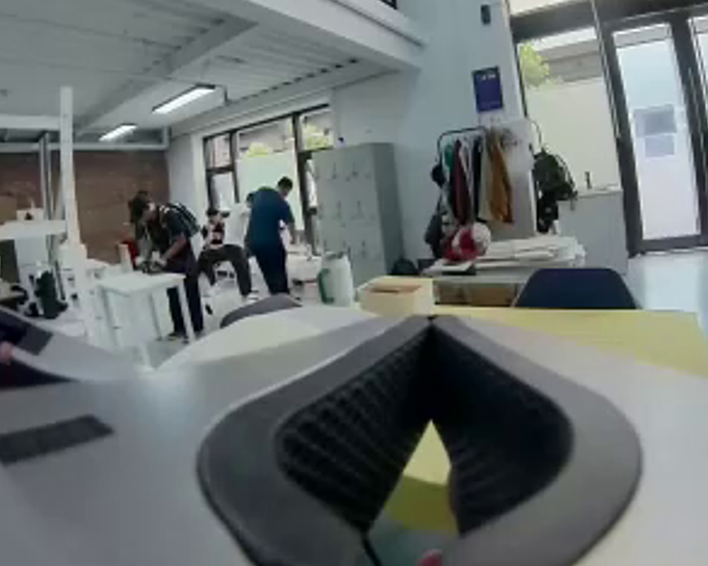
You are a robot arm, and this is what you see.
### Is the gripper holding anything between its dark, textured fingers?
No, there's nothing visible between the gripper's fingers.

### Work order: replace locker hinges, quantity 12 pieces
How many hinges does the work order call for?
The work order calls for 12 pieces.

### Which of the point at (151,124) or the point at (699,126) is the shorter distance from the camera?
the point at (699,126)

### quick q: the point at (235,54) farther from cam than the table at (636,339)?
yes

### In this picture, how far from the camera is the point at (411,233)?
approx. 4.18 m

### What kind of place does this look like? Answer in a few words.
A bright workshop or studio

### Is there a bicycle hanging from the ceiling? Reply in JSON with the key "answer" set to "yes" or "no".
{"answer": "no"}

### how far between the point at (411,233) and the point at (699,126)
approx. 3.27 m

